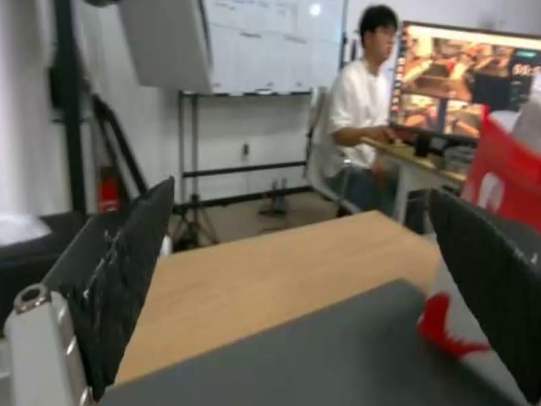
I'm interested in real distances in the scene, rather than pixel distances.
The segment joining the spot at (454,132) and the spot at (92,265) has a length of 5.4 ft.
The image puts the spot at (48,194) at a depth of 2.9 ft.
The image puts the spot at (348,246) at a depth of 2.7 ft.
From the lens, the spot at (291,37) is about 10.1 ft away.
The spot at (451,32) appears at a camera distance of 4.8 ft.
Looking at the spot at (454,132) and the spot at (92,265), what sits nearer the lens is the spot at (92,265).
